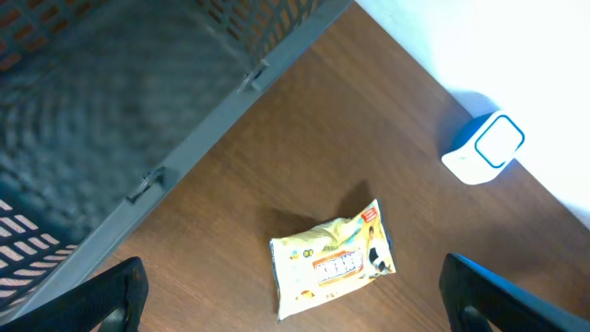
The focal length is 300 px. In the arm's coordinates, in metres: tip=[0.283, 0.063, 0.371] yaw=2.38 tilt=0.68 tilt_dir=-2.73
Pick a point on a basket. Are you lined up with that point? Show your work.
Basket: pixel (134, 75)
Spot straight below the gripper: (219, 225)
Offset right in the image ≈ -0.134 m
Offset up in the image ≈ 0.213 m
Image right, in the arm's axes = (cos(yaw), sin(yaw)) = (cos(2.38), sin(2.38)) = (-0.724, 0.690)
Image up, in the arm's axes = (-sin(yaw), cos(yaw)) = (-0.690, -0.724)
Move = offset right * image right + offset up * image up = -0.134 * (-0.724, 0.690) + 0.213 * (-0.690, -0.724) = (-0.050, -0.247) m
Goal = tip + move = (0.283, 0.063) + (-0.050, -0.247) = (0.233, -0.184) m
Distance to move = sqrt((-0.050)^2 + (-0.247)^2) = 0.252 m
Lined up (within 0.02 m)? 0.252 >= 0.02, so no
